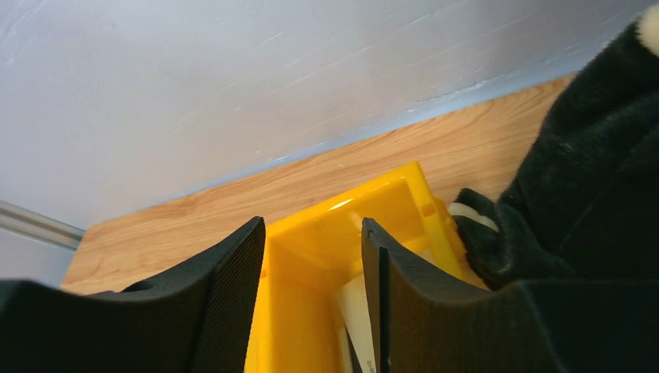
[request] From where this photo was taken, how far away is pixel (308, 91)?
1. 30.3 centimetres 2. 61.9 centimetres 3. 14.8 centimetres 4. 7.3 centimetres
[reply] 1
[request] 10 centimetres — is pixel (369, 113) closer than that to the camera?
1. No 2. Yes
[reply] 1
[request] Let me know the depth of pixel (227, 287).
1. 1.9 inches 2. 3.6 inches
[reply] 2
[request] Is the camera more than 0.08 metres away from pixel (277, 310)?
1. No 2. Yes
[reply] 2
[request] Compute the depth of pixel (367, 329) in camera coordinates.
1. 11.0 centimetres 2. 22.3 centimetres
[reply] 2
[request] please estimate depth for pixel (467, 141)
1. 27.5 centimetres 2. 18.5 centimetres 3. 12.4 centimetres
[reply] 1
